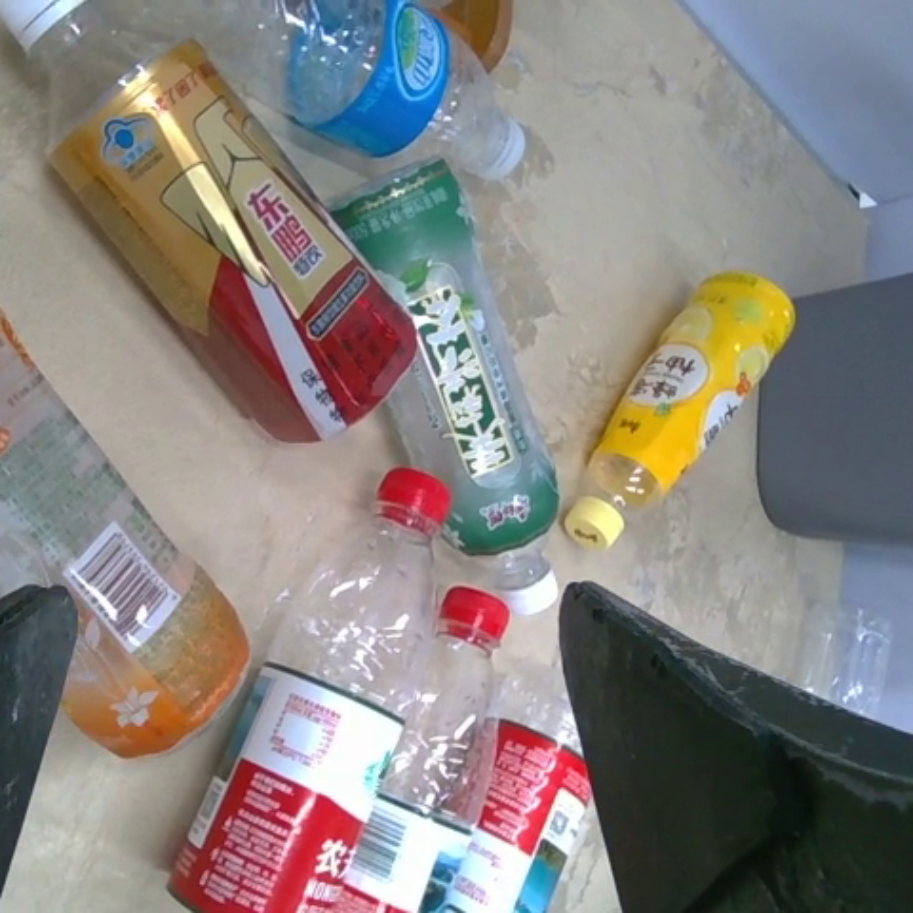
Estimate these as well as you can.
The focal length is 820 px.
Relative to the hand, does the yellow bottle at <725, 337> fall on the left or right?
right

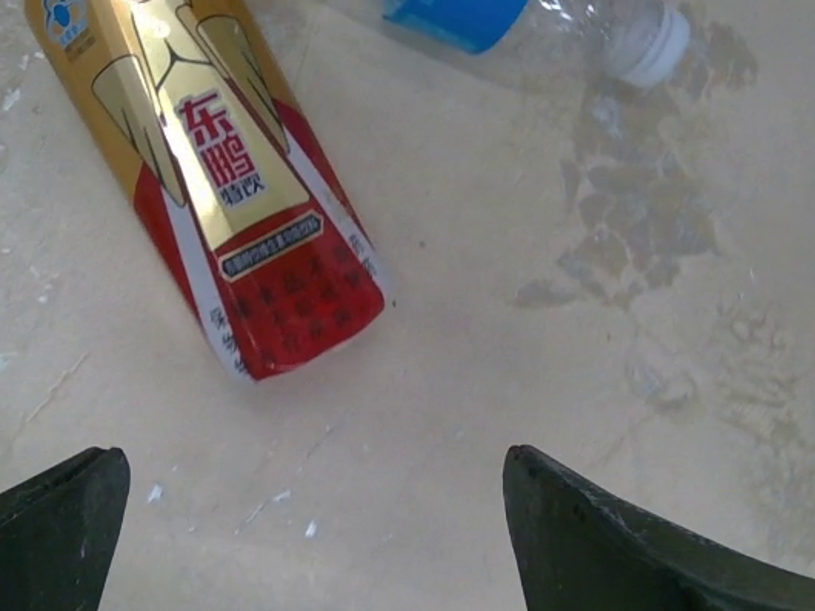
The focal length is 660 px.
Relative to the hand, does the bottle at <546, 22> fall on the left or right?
right

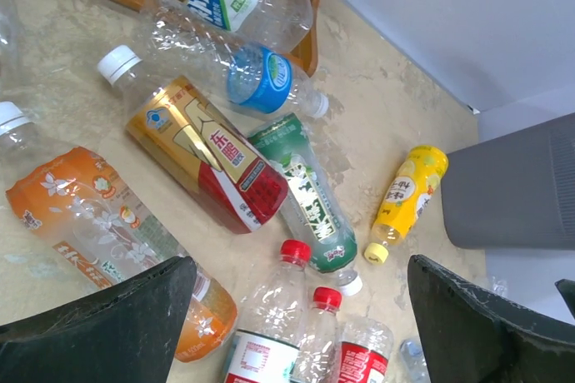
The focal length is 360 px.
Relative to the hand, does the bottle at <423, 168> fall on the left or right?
right

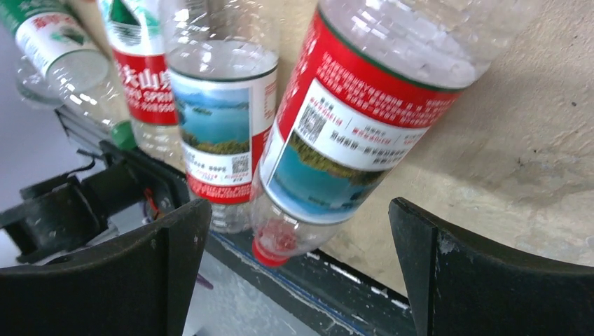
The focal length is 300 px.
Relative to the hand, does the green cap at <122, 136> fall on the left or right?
left

